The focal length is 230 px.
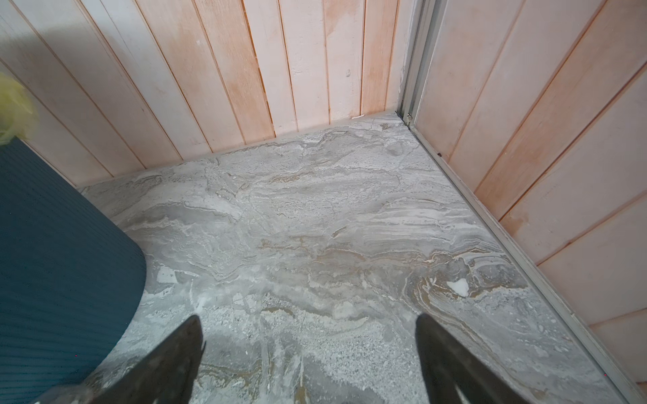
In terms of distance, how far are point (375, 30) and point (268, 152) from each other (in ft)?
0.88

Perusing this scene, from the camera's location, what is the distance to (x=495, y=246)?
0.27 m

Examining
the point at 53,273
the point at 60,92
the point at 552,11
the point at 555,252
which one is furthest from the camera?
the point at 60,92

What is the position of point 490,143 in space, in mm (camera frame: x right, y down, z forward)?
(265, -73, 326)

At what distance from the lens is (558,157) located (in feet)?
0.82

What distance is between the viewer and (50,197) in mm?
200

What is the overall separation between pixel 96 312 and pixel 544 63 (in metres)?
0.53

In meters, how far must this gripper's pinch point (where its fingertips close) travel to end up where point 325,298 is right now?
0.17

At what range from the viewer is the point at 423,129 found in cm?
46.7

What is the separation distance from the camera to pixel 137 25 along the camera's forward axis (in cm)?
32.2

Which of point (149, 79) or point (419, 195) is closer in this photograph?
point (419, 195)

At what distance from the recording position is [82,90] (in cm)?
36.1

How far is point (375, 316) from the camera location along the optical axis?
24.2 centimetres

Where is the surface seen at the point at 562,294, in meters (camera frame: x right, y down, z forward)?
(0.310, 0.110, 0.275)

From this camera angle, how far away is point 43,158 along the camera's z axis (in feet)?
1.37

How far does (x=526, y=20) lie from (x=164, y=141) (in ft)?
1.85

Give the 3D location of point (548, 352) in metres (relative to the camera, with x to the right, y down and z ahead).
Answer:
(0.221, 0.133, 0.207)

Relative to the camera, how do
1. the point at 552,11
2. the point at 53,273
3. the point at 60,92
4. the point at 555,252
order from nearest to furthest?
the point at 53,273, the point at 552,11, the point at 555,252, the point at 60,92

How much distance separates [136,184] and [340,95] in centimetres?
41.7

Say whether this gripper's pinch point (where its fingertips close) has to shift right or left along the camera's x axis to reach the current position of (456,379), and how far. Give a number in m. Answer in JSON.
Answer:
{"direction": "right", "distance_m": 0.050}

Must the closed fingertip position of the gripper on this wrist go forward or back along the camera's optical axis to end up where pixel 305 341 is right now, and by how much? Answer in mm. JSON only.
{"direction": "forward", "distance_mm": 141}

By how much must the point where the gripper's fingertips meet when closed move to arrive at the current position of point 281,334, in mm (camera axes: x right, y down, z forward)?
(-27, 87, 149)

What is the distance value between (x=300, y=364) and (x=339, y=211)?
178 mm

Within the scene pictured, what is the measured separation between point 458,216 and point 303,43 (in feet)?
1.13

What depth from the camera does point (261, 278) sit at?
0.925 ft

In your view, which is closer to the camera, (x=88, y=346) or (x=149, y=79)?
(x=88, y=346)

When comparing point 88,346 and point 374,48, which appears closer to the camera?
point 88,346
